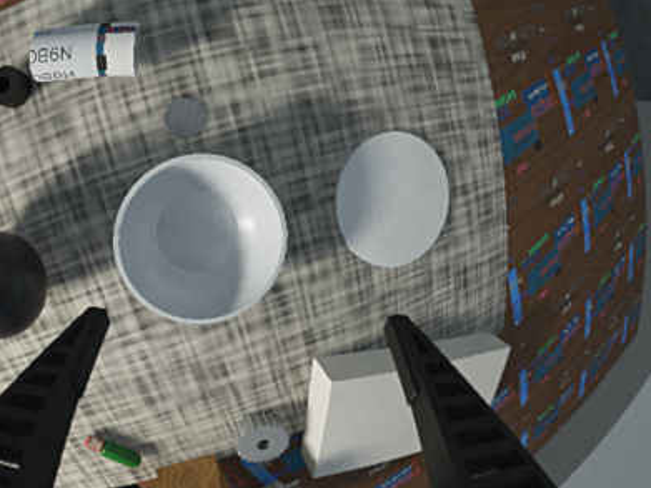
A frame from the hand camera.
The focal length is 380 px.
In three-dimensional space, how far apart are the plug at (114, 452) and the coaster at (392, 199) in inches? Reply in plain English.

Straight line: 11.7 inches.

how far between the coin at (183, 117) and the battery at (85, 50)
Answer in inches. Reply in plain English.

Around 2.9 inches.

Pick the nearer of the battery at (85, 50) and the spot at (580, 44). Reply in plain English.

The battery at (85, 50), I think.

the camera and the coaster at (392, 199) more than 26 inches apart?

No

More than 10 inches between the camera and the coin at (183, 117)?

No

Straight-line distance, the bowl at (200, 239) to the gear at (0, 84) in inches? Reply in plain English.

Close to 6.6 inches.

